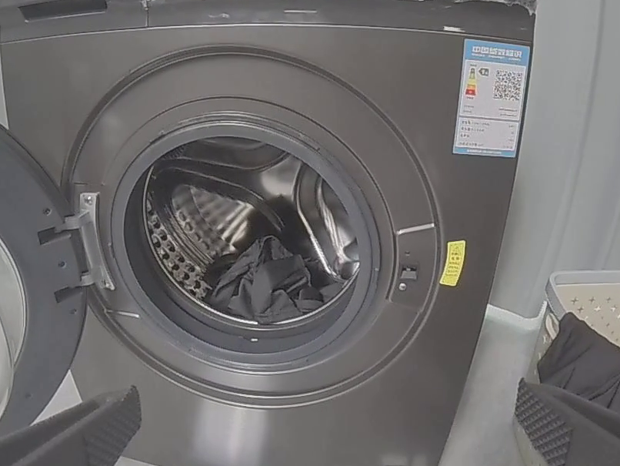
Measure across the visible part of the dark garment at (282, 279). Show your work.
Physical span ≈ 12.2 cm
Endpoints: (252, 320), (299, 257)
Apparent span = √((299 - 252)² + (320 - 257)²) = 79 px
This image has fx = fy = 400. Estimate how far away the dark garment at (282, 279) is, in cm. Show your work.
Depth = focal length · physical span / apparent span = 400 · 12.2 / 79 = 61.8 cm
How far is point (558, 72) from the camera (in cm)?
87.3
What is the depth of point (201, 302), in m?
0.568
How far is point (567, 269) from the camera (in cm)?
104.6
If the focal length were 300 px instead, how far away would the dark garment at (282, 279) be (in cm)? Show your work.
Depth = focal length · physical span / apparent span = 300 · 12.2 / 79 = 46.3 cm
